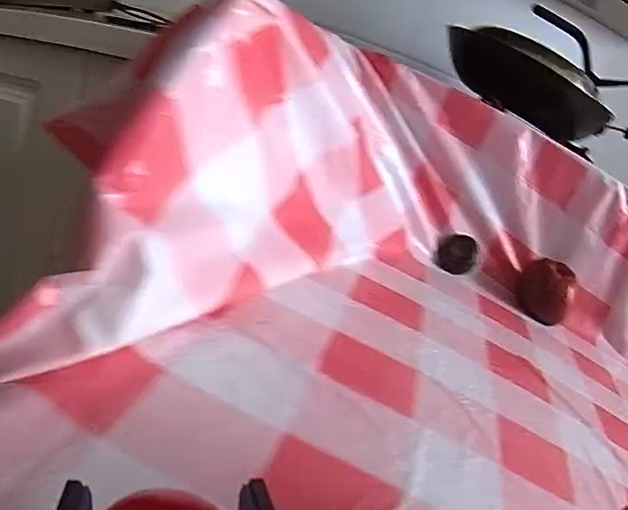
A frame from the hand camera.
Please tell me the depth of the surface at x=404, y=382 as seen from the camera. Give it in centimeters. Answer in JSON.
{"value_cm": 30}
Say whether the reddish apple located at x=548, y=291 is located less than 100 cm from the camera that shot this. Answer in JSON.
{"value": true}
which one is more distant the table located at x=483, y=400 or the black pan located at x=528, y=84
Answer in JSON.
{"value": "black pan"}
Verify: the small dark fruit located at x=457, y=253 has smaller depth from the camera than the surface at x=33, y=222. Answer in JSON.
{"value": true}
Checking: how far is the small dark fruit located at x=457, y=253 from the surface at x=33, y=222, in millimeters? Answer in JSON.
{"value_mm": 615}
